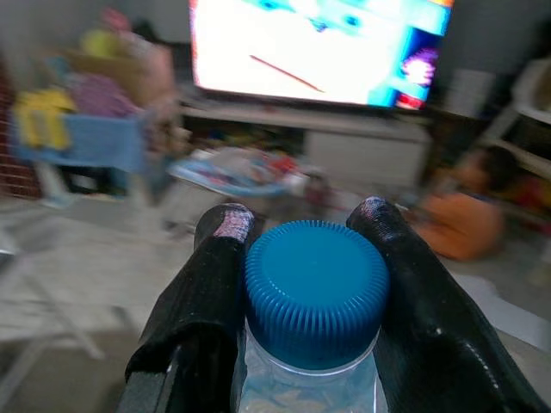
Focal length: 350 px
Please estimate how far the spot at (x=318, y=350) lies from the spot at (x=386, y=273). [centimetres] No need to be exact. Spell it out.
two centimetres
distance from camera to the spot at (x=130, y=313) (centimetres)? No need to be exact. Spell it out.
one hundred two centimetres
i need the depth for the spot at (x=230, y=249)
[centimetres] No need to be exact. Spell it out.
seven centimetres
Range to the spot at (x=90, y=351) (centimetres)? No need to be exact. Spell it out.
ninety-one centimetres
I'm trying to tell which is farther from the camera, the spot at (x=68, y=372) or the spot at (x=318, y=350).
the spot at (x=68, y=372)
